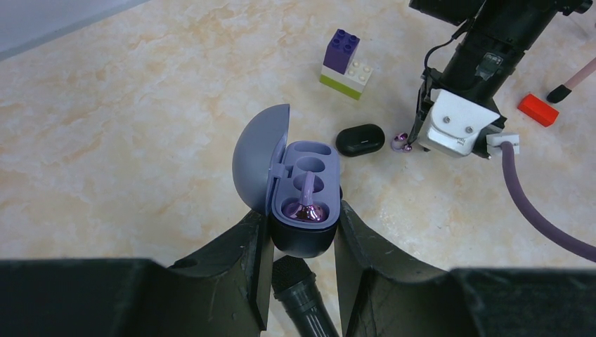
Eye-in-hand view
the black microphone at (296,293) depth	31.0 cm
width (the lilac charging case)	6.2 cm
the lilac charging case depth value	12.6 cm
